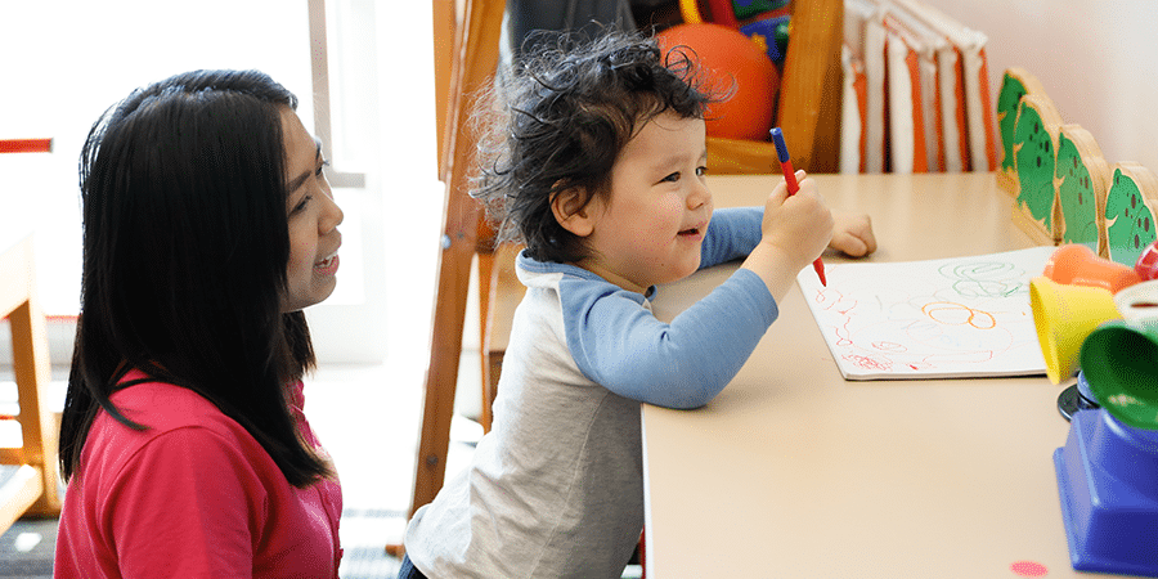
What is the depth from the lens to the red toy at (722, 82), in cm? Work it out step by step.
Opposite edges: (697, 23), (763, 141)
True span across the view ~ 20.9 cm
Apparent span = sqrt((763 - 697)**2 + (141 - 23)**2) = 135 px
Focal length ~ 960 px
Depth = focal length * true span / apparent span = 960 * 20.9 / 135 = 148.6 cm
